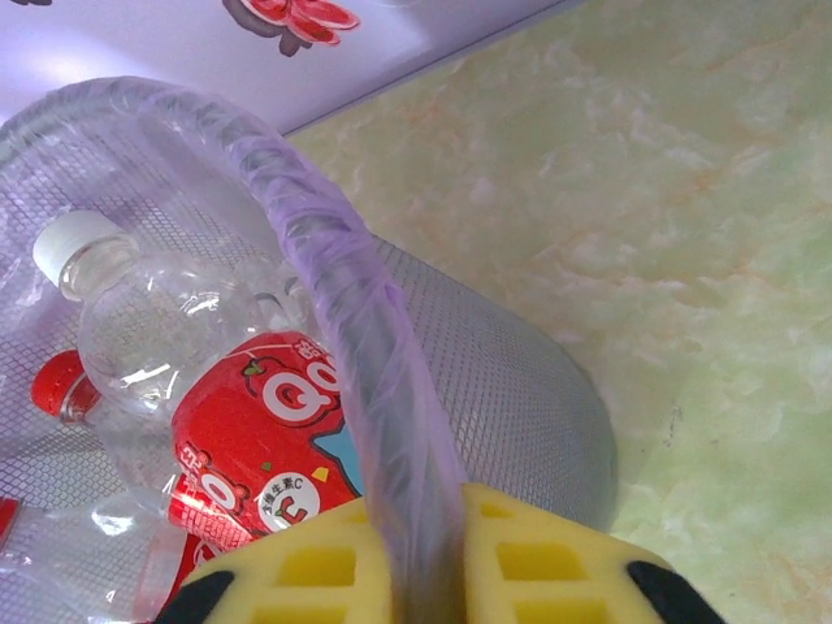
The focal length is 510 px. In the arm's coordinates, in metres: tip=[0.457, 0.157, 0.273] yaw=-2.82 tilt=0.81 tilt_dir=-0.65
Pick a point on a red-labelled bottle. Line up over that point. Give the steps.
Red-labelled bottle: pixel (254, 430)
Where the gripper would land: (645, 441)
Gap right in the image ≈ -0.072 m
Gap up in the image ≈ 0.015 m
Image right, in the arm's axes = (cos(yaw), sin(yaw)) = (cos(-2.82), sin(-2.82)) = (-0.949, -0.316)
Image up, in the arm's axes = (-sin(yaw), cos(yaw)) = (0.316, -0.949)
Move = gap right * image right + gap up * image up = -0.072 * (-0.949, -0.316) + 0.015 * (0.316, -0.949) = (0.073, 0.009) m
Goal = tip + move = (0.457, 0.157) + (0.073, 0.009) = (0.530, 0.166) m
Distance to move = sqrt(0.073^2 + 0.009^2) = 0.074 m
Lined up before moving (within 0.02 m)? 0.074 >= 0.02, so no
